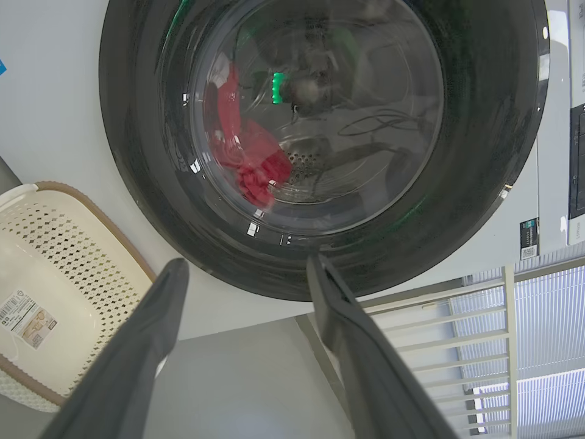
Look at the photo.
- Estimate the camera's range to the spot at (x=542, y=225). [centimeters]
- 40.3cm
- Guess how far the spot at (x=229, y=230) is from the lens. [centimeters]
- 38.4cm
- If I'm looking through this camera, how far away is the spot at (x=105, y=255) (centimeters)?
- 42.3cm
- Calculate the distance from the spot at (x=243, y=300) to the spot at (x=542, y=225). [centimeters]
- 41.9cm
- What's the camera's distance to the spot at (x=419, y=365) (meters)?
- 1.611m
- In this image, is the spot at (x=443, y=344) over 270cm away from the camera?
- no
